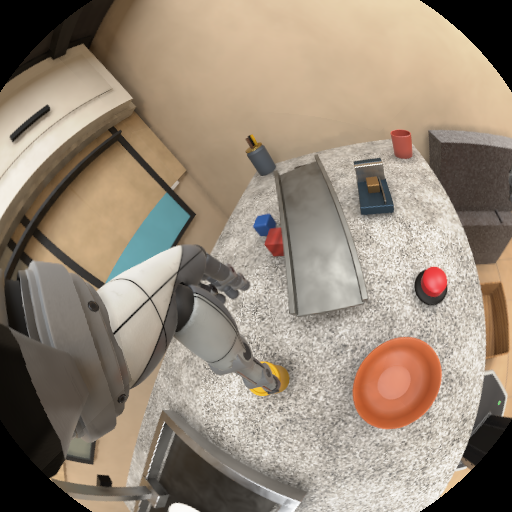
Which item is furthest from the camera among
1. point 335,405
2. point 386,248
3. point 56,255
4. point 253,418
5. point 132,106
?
point 132,106

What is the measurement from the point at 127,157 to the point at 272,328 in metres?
1.307

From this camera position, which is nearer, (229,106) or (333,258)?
(333,258)

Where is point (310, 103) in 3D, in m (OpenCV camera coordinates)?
(0.271, -0.759, 0.661)

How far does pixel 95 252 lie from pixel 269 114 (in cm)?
123.9

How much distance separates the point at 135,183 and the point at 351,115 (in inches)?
52.23

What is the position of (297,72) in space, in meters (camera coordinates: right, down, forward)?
(0.195, -0.861, 0.534)

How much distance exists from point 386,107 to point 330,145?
1.306 feet

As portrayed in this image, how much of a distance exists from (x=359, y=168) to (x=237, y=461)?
0.806 meters

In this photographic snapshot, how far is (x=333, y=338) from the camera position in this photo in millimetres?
314

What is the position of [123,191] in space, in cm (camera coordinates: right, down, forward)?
(-83.6, -40.7, 89.5)

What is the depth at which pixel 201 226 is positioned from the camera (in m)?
1.466

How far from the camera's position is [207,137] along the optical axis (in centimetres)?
100.9

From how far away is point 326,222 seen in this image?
0.376 metres

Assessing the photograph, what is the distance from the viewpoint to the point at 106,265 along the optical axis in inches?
32.27

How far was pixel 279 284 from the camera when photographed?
1.519 ft

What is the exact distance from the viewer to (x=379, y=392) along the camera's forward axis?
199 millimetres

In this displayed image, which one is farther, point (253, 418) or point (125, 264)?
point (125, 264)

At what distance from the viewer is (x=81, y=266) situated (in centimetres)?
68.8

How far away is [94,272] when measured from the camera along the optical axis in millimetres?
754

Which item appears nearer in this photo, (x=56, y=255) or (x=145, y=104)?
(x=56, y=255)

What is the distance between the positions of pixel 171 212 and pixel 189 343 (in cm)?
131.0

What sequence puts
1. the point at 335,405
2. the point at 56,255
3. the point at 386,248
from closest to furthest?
1. the point at 335,405
2. the point at 386,248
3. the point at 56,255
